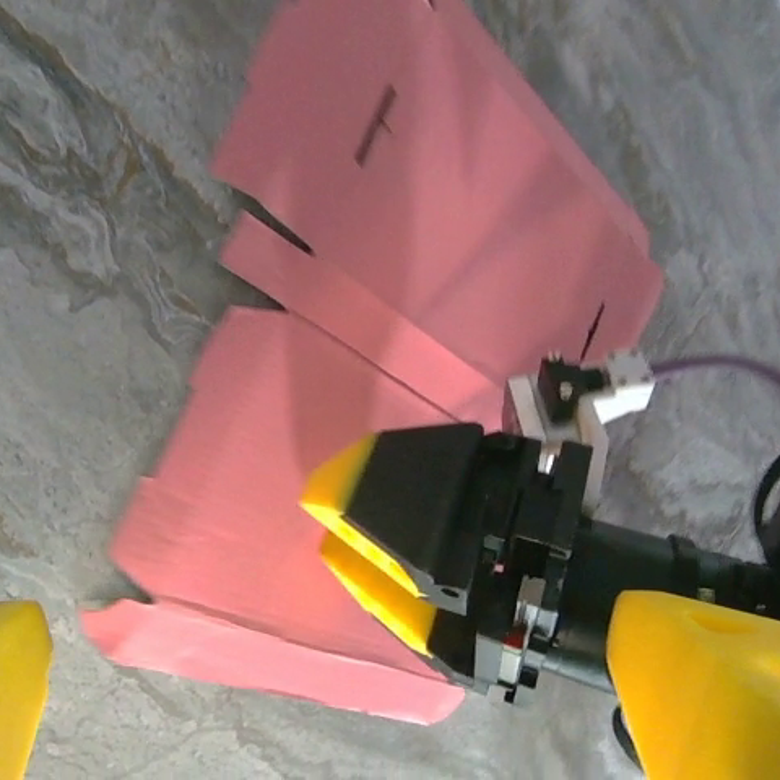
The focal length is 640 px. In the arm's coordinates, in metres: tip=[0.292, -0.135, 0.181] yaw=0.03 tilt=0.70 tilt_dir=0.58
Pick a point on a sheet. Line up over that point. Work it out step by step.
Sheet: pixel (278, 407)
Where the gripper would land: (57, 450)
Gap right in the image ≈ 0.093 m
Gap up in the image ≈ 0.009 m
Image right, in the arm's axes = (cos(yaw), sin(yaw)) = (cos(0.03), sin(0.03)) = (1.000, 0.030)
Image up, in the arm's axes = (-sin(yaw), cos(yaw)) = (-0.030, 1.000)
Move = gap right · image right + gap up · image up = 0.093 · (1.000, 0.030) + 0.009 · (-0.030, 1.000) = (0.093, 0.012) m
New position = tip + move = (0.292, -0.135) + (0.093, 0.012) = (0.385, -0.123) m
Length of the move = √(0.093² + 0.012²) = 0.094 m
Lined up before moving (within 0.02 m)? 0.094 ≥ 0.02, so no
